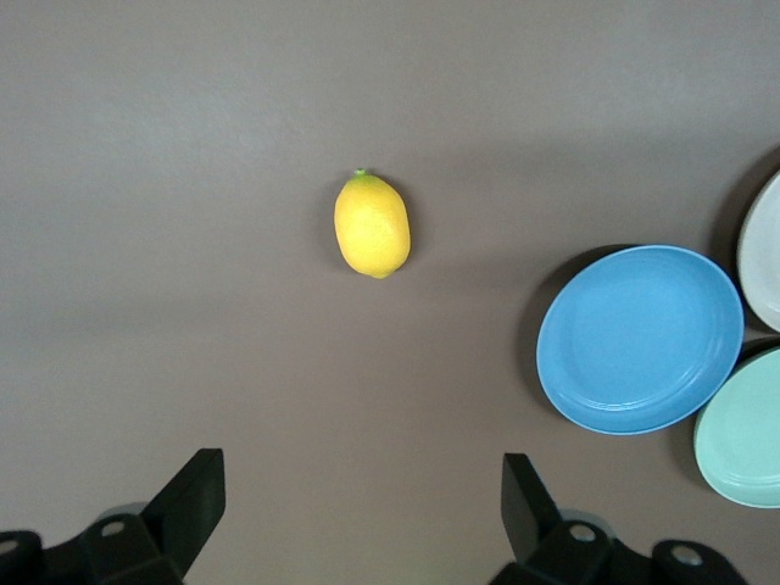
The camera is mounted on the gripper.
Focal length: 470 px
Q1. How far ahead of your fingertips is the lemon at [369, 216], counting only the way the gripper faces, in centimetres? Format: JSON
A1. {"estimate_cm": 22}

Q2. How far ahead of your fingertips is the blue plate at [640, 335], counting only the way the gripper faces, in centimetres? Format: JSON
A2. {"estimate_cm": 30}

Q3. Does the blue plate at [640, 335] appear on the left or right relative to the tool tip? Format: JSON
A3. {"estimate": "right"}

